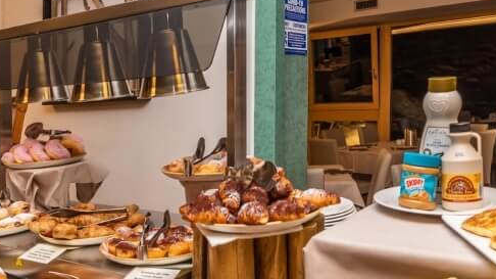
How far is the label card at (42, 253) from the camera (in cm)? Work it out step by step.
Edge pixels: (18, 258), (66, 248)
Actual size ~ 12.7 cm
Size in pixels = sqrt((66 - 18)**2 + (258 - 248)**2) = 49 px
Focal length ~ 550 px
Distance = focal length * actual size / size in pixels = 550 * 12.7 / 49 = 142.6 cm
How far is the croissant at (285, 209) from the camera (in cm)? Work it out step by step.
Edge pixels: (270, 218), (305, 207)
Actual size ~ 6.9 cm
Size in pixels = sqrt((305 - 270)**2 + (218 - 207)**2) = 37 px
Distance = focal length * actual size / size in pixels = 550 * 6.9 / 37 = 102.6 cm
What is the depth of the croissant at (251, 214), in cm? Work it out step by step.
Edge pixels: (236, 214), (269, 213)
Actual size ~ 6.1 cm
Size in pixels = sqrt((269 - 236)**2 + (214 - 213)**2) = 33 px
Distance = focal length * actual size / size in pixels = 550 * 6.1 / 33 = 101.7 cm
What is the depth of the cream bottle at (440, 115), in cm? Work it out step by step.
Edge pixels: (444, 76), (438, 154)
Actual size ~ 16.4 cm
Size in pixels = sqrt((444 - 438)**2 + (154 - 76)**2) = 78 px
Distance = focal length * actual size / size in pixels = 550 * 16.4 / 78 = 115.6 cm
